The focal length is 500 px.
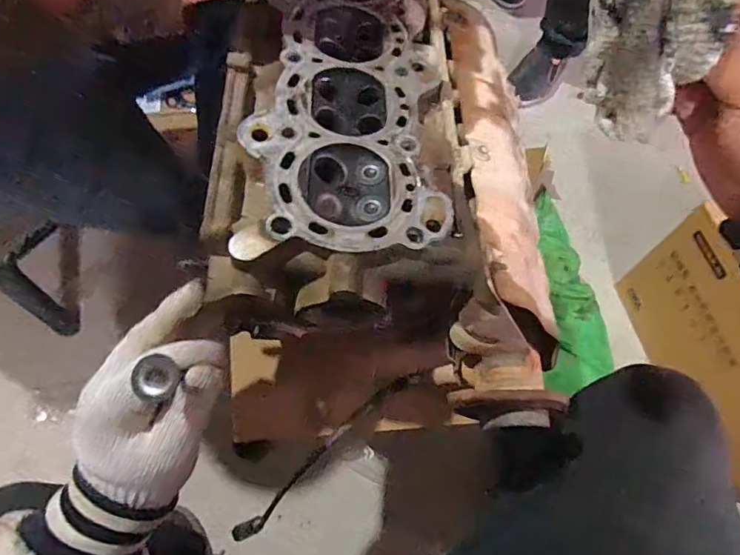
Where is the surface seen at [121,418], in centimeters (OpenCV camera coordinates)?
(-15.2, 8.6, 32.1)

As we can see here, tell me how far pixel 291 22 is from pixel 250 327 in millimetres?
260

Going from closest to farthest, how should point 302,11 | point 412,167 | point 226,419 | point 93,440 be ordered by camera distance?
1. point 93,440
2. point 412,167
3. point 302,11
4. point 226,419

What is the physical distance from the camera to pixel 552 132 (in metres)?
1.200

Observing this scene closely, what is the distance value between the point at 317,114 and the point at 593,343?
78.5 centimetres

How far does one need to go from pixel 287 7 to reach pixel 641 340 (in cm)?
88.5

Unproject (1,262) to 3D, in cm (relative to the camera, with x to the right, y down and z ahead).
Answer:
(-57.3, -2.6, 80.5)

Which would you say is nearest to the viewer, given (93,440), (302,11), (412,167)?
(93,440)

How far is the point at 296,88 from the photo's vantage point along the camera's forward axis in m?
0.386

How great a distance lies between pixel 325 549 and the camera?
840 mm

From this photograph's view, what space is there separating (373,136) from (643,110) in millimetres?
216

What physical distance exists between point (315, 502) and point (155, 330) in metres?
0.628

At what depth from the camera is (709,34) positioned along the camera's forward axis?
18.9 centimetres

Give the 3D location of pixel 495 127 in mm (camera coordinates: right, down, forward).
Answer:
(107, -128, 413)

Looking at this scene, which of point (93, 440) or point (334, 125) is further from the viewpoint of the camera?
point (334, 125)

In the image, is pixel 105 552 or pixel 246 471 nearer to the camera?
pixel 105 552

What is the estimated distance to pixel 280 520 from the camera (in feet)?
2.786

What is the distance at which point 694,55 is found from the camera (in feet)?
0.641

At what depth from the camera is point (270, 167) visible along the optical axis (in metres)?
0.349

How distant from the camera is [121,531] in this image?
34.3 cm

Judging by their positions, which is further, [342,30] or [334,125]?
[342,30]

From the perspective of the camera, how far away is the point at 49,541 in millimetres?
336

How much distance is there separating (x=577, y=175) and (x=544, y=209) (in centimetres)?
15.2
